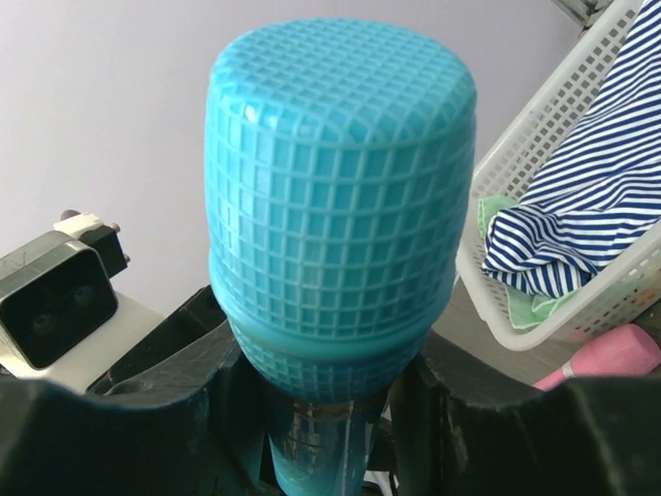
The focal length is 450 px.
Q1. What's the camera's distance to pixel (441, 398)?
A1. 2.6 in

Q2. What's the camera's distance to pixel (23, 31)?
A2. 21.4 in

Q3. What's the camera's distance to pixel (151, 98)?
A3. 23.4 in

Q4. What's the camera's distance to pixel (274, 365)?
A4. 3.3 in

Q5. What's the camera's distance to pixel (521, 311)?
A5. 16.3 in

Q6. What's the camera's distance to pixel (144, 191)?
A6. 24.3 in

